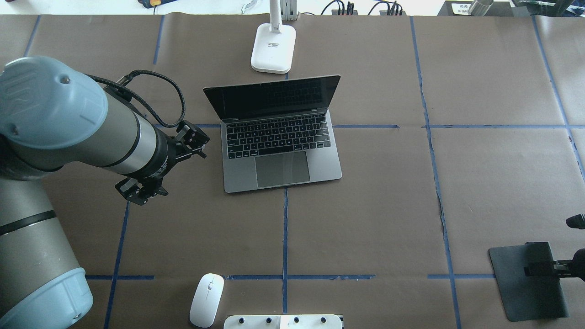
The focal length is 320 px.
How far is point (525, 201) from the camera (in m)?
0.825
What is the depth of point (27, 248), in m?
0.288
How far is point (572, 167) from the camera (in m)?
0.859
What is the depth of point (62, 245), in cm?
31.6
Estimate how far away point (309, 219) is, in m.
0.801
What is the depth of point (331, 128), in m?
0.890
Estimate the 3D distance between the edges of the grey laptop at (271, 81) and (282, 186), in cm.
30.6
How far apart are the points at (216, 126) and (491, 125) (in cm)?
77.3
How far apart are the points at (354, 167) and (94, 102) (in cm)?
67.0
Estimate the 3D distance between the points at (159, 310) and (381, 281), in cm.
51.7
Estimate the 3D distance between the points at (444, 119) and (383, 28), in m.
0.360
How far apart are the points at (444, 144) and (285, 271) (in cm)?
55.2
